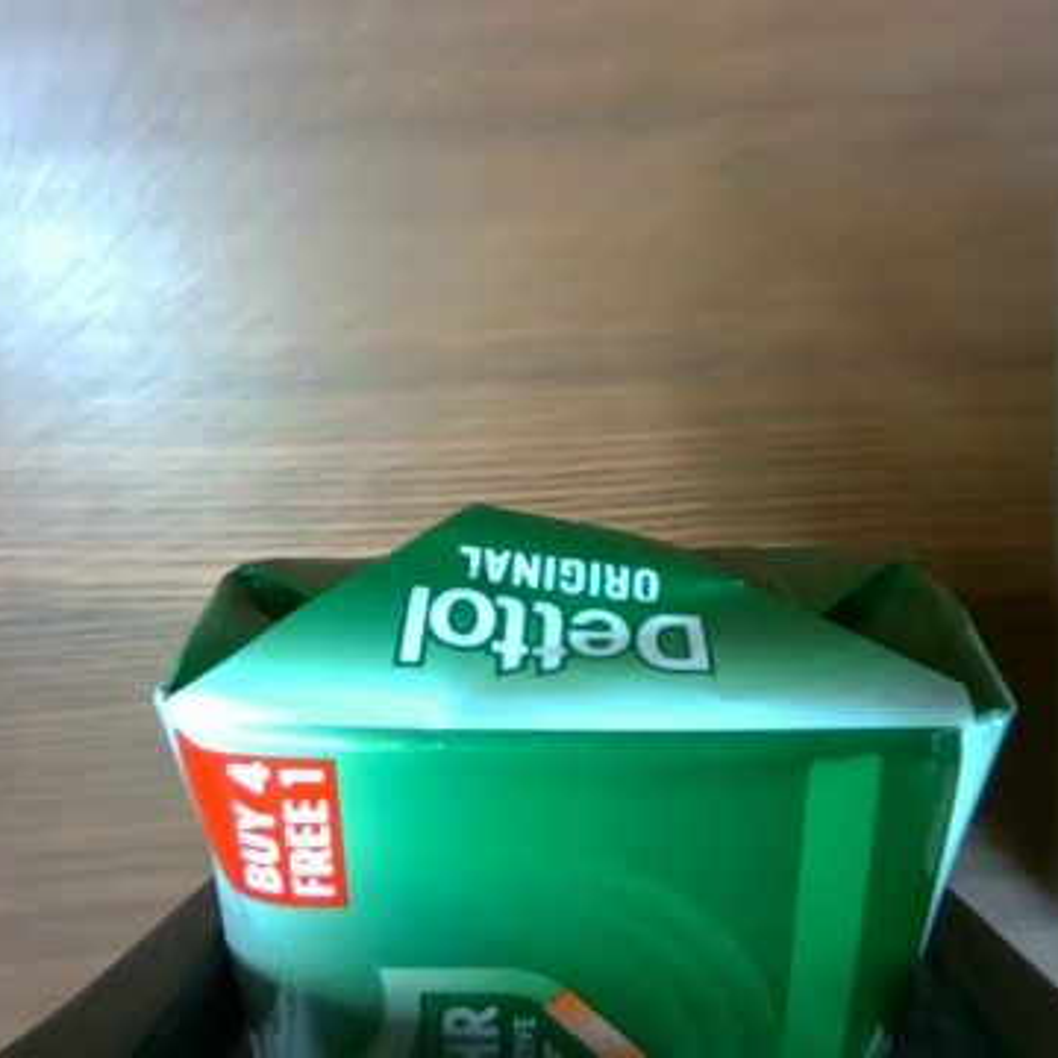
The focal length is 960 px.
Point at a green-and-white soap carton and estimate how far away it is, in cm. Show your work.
Location: (589, 765)
Edge pixels: (189, 783), (983, 783)
Size in pixels = 983 - 189 = 794 px
Actual size ≈ 5.2 cm
Depth = focal length * actual size / size in pixels = 960 * 5.2 / 794 = 6.3 cm
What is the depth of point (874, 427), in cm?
21.3
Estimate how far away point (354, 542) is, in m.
0.21
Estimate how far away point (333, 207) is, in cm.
19.9
